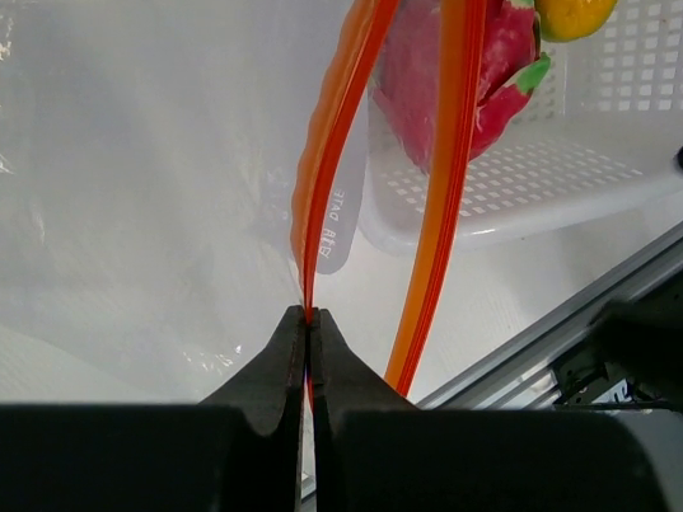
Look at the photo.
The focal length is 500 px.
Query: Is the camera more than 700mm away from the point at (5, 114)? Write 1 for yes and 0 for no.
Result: 0
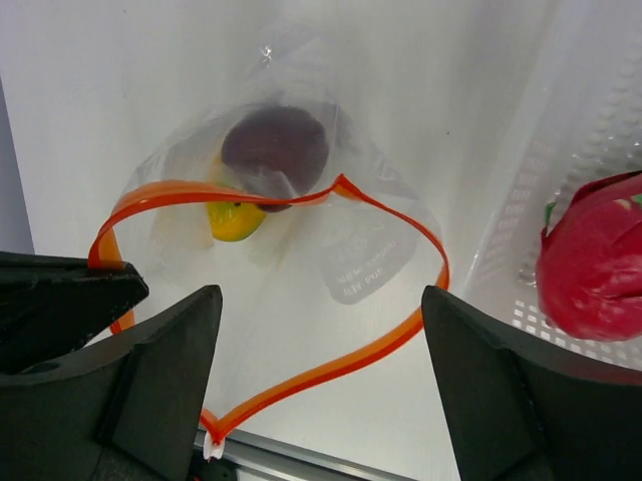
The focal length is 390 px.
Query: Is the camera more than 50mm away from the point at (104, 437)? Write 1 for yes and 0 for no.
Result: 1
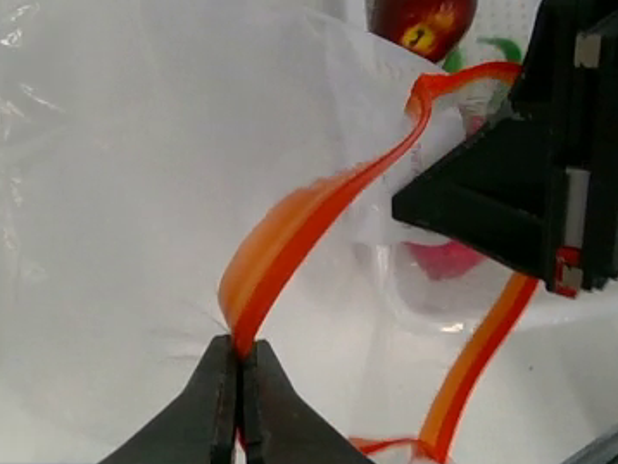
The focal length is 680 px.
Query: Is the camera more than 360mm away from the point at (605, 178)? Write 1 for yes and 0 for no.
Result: 0
